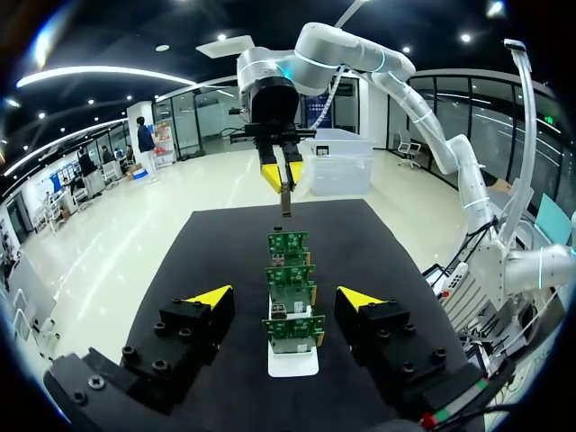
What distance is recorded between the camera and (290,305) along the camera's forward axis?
0.929ft

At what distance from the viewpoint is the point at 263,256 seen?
48.1 cm

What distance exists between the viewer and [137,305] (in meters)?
1.07

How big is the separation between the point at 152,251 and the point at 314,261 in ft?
6.56

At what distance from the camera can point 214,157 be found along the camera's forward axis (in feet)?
16.60

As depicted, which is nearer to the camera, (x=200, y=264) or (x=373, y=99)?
(x=200, y=264)

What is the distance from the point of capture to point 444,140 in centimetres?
46.7

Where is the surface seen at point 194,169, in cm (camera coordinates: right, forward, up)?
(-235.3, 418.4, 122.9)

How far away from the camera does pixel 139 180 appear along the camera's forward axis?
13.902 feet

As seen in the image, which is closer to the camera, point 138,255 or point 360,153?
point 138,255

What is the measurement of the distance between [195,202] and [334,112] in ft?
14.55

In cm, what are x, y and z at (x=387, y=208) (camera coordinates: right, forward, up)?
(129.1, 226.4, 14.2)

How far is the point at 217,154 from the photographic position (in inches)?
202.42

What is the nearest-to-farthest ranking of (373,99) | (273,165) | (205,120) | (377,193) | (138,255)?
(273,165) < (138,255) < (377,193) < (373,99) < (205,120)

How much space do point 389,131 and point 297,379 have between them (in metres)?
6.16

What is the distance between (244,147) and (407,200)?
457.3cm

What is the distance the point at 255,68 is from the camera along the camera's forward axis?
0.27 metres

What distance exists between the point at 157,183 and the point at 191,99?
115.07 inches

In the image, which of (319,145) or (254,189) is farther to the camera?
(254,189)

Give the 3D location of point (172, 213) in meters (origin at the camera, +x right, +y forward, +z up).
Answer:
(-1.701, 2.377, 0.078)

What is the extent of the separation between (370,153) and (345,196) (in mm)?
701

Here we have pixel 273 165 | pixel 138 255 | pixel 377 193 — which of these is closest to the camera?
pixel 273 165

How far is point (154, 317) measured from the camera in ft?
0.97
